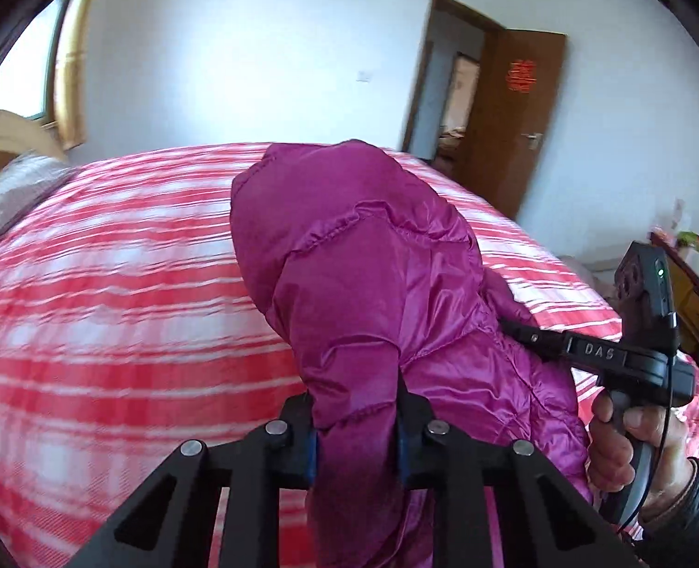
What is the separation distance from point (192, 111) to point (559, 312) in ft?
7.406

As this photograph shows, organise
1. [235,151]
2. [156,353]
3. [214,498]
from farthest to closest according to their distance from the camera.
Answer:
1. [235,151]
2. [156,353]
3. [214,498]

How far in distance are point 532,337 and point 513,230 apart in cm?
59.3

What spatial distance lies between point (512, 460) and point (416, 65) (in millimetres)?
2529

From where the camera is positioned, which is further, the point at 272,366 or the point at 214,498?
the point at 272,366

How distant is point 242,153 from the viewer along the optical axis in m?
0.894

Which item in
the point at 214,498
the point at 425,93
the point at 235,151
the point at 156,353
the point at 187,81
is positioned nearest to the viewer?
the point at 214,498

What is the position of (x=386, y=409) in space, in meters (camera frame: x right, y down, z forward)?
(0.012, 0.041, 0.087)

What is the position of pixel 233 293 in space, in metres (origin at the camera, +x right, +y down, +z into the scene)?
(-0.141, 0.010, 0.326)

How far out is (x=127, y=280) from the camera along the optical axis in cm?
30.8

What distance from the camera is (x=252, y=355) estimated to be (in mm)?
258

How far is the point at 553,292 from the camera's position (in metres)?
0.439

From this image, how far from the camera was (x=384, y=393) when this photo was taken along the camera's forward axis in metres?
0.089

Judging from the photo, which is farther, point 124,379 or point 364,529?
point 124,379

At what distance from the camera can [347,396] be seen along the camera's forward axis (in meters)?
0.087

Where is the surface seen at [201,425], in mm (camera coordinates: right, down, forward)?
(-122, 113, 190)

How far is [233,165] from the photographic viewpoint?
756 millimetres

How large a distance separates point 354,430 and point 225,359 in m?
0.207

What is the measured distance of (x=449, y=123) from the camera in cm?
367.4

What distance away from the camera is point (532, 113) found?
161.3 cm

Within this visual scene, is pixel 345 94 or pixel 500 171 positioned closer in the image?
pixel 345 94

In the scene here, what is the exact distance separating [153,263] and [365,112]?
2.103 meters

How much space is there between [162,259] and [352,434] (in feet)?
1.318
